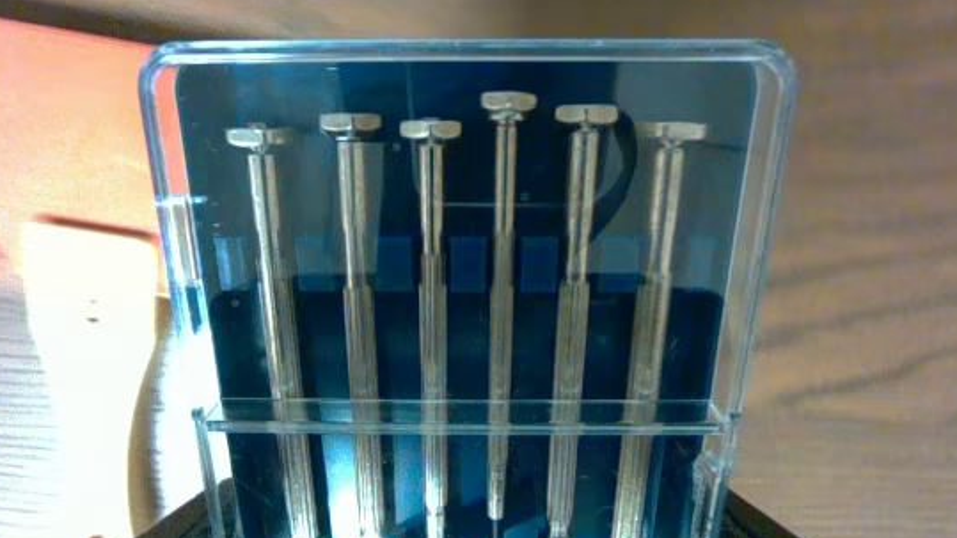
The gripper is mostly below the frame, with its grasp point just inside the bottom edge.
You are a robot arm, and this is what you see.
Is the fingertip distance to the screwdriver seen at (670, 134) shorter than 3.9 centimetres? no
